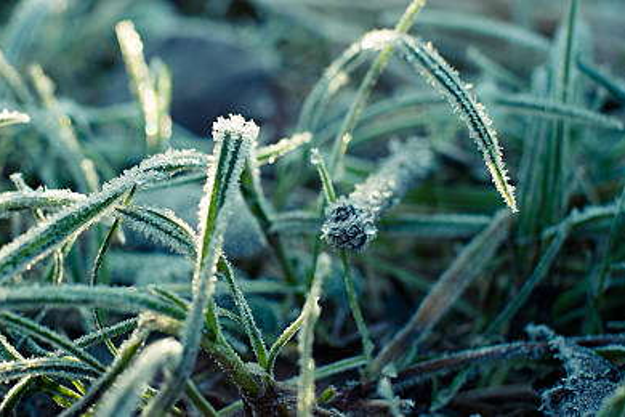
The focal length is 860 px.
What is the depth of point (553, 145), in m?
0.17
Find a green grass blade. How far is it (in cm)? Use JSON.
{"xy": [443, 294], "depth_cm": 16.4}
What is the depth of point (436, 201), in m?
0.22
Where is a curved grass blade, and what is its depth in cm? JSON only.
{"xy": [462, 108], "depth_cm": 13.5}
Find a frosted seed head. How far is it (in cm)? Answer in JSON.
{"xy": [348, 225], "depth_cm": 13.7}
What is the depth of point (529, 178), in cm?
18.2
